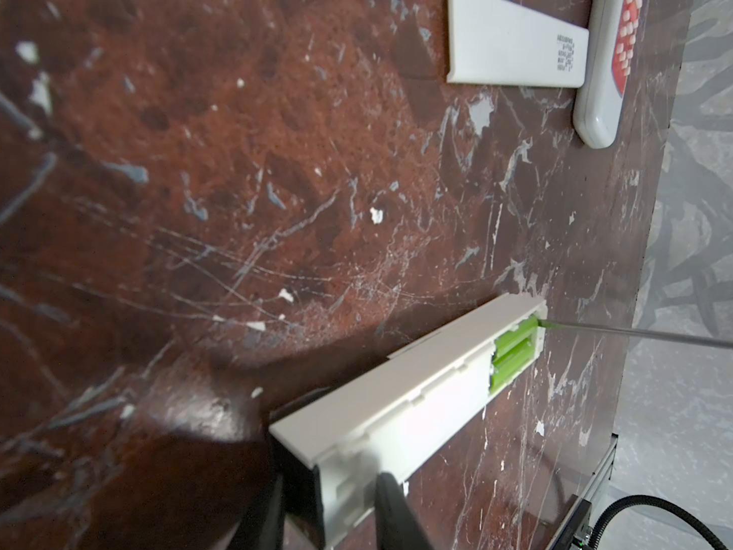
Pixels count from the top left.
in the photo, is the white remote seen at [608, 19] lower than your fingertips No.
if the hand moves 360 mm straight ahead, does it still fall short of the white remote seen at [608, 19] no
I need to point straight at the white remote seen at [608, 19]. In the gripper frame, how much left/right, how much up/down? The in-plane displacement from the gripper axis to the white remote seen at [608, 19] amounts to 17.2 cm right and 13.8 cm up.
